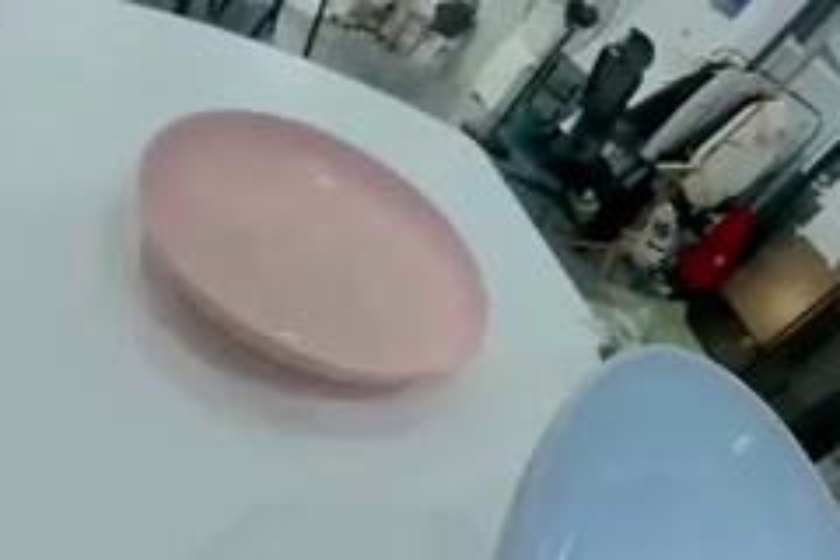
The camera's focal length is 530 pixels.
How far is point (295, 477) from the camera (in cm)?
24.8
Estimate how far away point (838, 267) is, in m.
3.078
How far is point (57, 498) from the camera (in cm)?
17.3
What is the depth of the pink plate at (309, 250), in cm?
33.7
